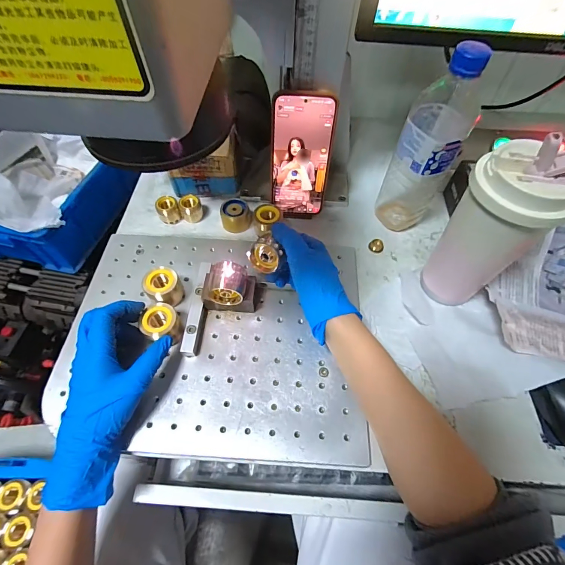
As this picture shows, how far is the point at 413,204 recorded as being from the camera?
494mm

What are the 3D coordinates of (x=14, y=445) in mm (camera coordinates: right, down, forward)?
(-495, 302, 601)

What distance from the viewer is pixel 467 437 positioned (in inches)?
13.23

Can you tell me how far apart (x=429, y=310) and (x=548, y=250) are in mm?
165

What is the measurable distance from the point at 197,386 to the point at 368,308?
22.2cm

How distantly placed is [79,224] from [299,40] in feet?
1.837

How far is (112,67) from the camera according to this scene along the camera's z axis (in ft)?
0.349

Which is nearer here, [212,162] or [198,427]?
[198,427]

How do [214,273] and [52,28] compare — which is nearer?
[52,28]

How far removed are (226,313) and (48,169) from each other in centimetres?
73.7

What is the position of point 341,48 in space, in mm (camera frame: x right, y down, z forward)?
(62, -247, 343)

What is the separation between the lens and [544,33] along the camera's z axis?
0.347 meters

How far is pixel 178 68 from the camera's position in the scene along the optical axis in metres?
0.118

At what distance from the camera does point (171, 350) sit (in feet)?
1.219

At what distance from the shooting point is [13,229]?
0.570 m

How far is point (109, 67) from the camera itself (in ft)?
0.350

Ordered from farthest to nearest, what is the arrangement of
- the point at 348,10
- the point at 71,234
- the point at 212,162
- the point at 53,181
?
the point at 53,181 > the point at 71,234 > the point at 212,162 > the point at 348,10

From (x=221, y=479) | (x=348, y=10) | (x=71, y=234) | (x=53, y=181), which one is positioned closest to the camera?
(x=348, y=10)

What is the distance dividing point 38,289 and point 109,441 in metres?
0.556

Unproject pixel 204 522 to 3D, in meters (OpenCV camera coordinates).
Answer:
(-0.213, 0.654, 0.886)

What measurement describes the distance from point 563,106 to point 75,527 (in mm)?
1054

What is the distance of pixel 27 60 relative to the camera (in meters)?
0.106

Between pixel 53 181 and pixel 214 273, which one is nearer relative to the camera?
pixel 214 273
